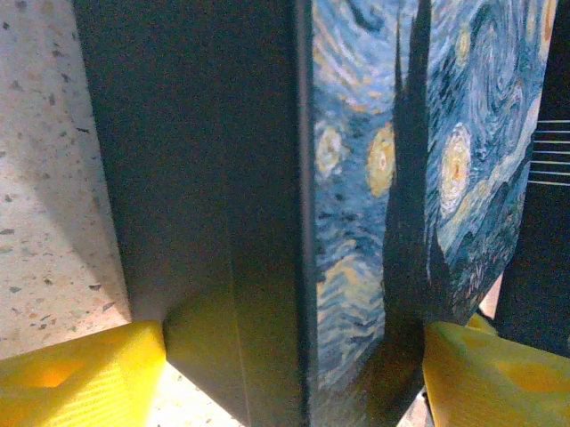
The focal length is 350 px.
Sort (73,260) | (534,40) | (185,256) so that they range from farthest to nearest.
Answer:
(534,40) > (73,260) > (185,256)

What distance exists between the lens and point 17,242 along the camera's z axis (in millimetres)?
84

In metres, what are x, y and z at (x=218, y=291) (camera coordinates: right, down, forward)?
(-0.012, 0.015, 0.065)

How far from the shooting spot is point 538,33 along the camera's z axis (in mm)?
127

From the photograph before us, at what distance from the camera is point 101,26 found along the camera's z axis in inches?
2.93

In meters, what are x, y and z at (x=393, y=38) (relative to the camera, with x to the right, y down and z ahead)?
(0.017, -0.027, 0.053)

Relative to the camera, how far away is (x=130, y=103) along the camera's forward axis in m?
0.073

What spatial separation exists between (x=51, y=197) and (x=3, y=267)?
20 mm

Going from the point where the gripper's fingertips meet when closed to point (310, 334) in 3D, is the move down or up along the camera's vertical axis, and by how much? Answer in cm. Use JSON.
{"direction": "up", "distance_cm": 1.6}

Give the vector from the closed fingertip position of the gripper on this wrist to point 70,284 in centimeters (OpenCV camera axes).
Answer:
(-6.0, -1.5, 0.1)

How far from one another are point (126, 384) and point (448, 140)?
0.090 m

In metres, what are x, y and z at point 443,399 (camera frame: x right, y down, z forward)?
(0.037, 0.044, 0.080)

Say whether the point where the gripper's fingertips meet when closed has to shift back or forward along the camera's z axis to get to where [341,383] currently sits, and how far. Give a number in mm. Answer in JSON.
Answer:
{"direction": "back", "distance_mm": 33}

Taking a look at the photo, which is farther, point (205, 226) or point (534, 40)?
point (534, 40)

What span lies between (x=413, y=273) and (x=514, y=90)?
8.4 centimetres

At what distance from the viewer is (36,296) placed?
3.51 inches

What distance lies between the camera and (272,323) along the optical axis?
5.5 centimetres

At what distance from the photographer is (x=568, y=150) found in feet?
1.947

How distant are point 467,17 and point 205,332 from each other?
0.289ft

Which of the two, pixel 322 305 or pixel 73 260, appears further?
pixel 73 260

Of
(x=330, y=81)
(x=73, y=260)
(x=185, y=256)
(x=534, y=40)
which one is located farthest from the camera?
(x=534, y=40)

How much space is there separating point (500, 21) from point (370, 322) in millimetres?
88

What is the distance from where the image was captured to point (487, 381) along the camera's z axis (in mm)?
63

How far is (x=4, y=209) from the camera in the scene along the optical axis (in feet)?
0.267

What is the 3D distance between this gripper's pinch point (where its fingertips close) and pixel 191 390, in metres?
0.062

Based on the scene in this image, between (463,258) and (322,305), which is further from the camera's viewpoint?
(463,258)

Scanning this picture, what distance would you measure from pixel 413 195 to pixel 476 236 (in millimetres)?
58
